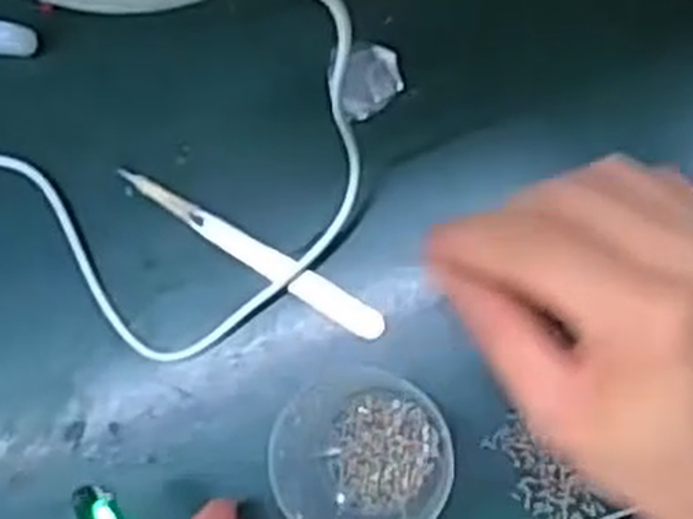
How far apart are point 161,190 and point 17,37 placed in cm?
8.8

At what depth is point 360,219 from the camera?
1.448 feet

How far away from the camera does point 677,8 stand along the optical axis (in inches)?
16.72

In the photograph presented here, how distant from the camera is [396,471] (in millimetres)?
407

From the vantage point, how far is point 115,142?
1.472 ft

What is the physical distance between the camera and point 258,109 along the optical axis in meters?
0.45

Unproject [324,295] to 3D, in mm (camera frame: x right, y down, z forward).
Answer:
(-8, 15, 427)

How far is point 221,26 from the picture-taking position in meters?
0.45

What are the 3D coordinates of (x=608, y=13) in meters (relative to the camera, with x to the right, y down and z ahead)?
(0.104, -0.097, 0.434)

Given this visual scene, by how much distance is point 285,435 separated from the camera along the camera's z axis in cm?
42.4

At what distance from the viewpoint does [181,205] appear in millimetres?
442

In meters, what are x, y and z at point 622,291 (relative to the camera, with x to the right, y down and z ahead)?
(0.077, 0.009, 0.299)

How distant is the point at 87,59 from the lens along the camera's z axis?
455 millimetres
